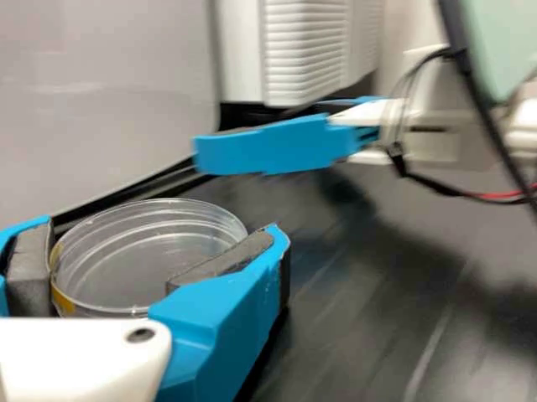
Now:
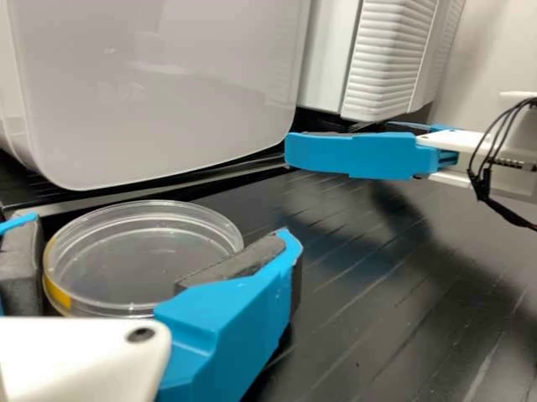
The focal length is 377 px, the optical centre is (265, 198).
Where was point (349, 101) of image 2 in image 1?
[272, 88]
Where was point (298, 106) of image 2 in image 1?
[222, 102]
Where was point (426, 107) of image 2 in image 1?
[369, 77]
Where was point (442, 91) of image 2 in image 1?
[383, 57]
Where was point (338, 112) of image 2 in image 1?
[262, 101]
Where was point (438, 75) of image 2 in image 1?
[374, 42]
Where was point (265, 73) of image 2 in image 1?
[168, 78]
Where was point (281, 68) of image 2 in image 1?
[187, 68]
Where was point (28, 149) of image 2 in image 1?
out of view
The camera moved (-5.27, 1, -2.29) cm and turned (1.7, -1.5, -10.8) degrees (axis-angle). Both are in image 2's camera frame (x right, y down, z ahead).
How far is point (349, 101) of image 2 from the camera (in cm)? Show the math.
In image 1: (272, 88)
Lens distortion: small
Without the rotation = (272, 88) rotated by (-1.7, 1.5, 10.8) degrees = (301, 104)
Disparity in x = 301 - 349 = -48 px
Pixels from centre = 301 - 265 = 36 px
Depth = (focal length * move right - pixels from centre * move ahead) / disparity = (377 * (-5.27) - 36 * (-2.29)) / (-48) = (-1986.79 - (-82.44)) / (-48) = -1904.35 / (-48) = 39.7 cm
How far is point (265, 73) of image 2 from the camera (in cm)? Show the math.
In image 1: (168, 78)
Lens distortion: small
Without the rotation = (168, 78) rotated by (-1.7, 1.5, 10.8) degrees = (202, 76)
Disparity in x = 202 - 265 = -63 px
Pixels from centre = 202 - 265 = -63 px
Depth = (focal length * move right - pixels from centre * move ahead) / disparity = (377 * (-5.27) - (-63) * (-2.29)) / (-63) = (-1986.79 - 144.27) / (-63) = -2131.06 / (-63) = 33.8 cm
